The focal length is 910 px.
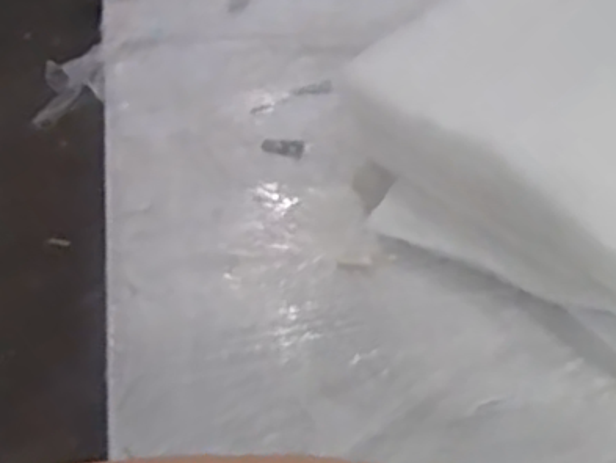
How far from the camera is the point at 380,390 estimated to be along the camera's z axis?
87.6cm

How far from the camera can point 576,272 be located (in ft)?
2.78

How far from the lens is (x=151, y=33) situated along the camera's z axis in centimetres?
126.8

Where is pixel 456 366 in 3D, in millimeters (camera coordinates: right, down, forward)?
(144, 128, 877)

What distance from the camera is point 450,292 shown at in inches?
36.66

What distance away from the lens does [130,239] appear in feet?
3.43

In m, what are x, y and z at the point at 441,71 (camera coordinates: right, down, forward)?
(0.143, -0.172, 0.958)

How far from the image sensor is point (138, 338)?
0.96 meters

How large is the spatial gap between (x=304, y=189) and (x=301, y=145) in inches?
2.71

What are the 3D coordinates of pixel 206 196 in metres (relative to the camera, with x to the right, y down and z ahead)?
(-0.115, -0.042, 1.078)

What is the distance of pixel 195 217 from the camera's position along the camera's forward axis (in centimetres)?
106.1

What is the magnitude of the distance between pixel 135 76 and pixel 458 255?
53.4 cm

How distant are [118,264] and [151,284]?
50 mm

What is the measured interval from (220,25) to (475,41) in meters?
0.44

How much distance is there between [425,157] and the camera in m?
0.94

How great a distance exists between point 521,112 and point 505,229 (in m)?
0.12

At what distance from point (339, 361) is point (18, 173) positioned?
1.26 meters

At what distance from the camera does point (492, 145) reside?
895mm
